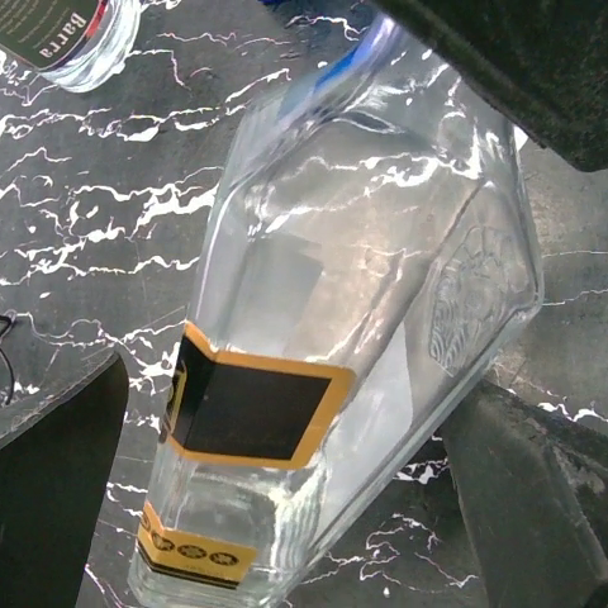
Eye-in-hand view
[request] Estimate the straight-line distance from the gripper tips to the bottle located at column 369, row 290. A rough figure will do. Tell me briefly.
[reply] Around 56 millimeters, I'd say.
